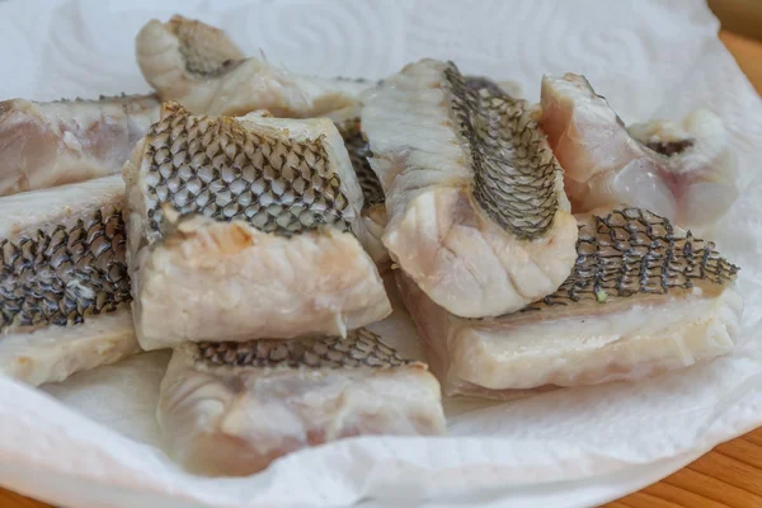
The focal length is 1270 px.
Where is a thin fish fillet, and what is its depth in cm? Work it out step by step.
Position in the image: (593, 315)
Opposite edges: (431, 361), (735, 272)
Apparent span = √((735 - 431)² + (361 - 272)²) = 317 px
Physical span ≈ 6.5 cm
Depth = focal length · physical span / apparent span = 1270 · 6.5 / 317 = 26.0 cm
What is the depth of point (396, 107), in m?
0.293
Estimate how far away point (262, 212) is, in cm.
25.1
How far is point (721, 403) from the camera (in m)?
0.255
